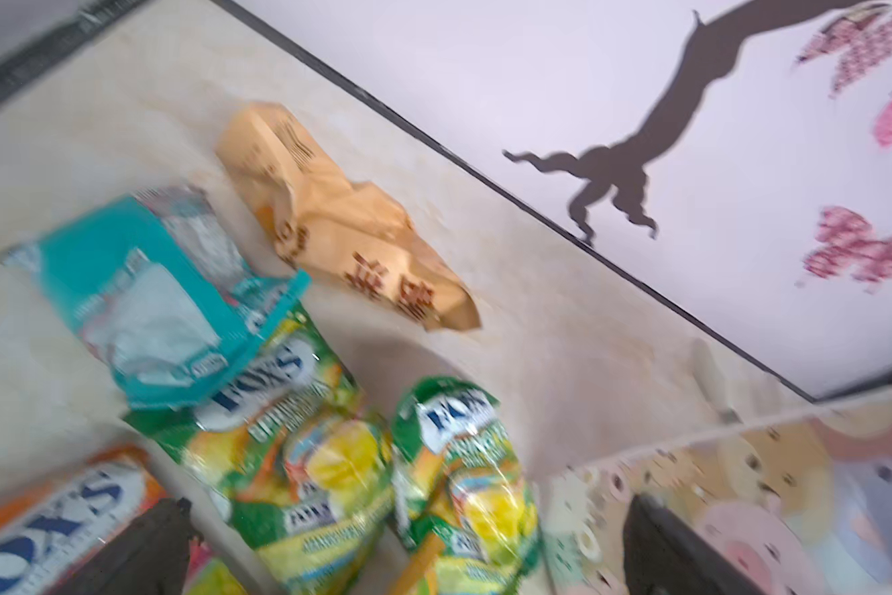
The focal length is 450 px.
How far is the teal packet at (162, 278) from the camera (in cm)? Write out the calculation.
True size ≈ 13.3 cm
Edges: (100, 209), (244, 368)
Size in pixels = √((244 − 100)² + (368 − 209)²) = 215 px
Depth = focal length × true size ÷ size in pixels = 450 × 13.3 ÷ 215 = 27.8 cm
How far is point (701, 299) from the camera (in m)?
0.708
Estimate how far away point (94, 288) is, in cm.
26.4
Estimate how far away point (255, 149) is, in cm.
30.0
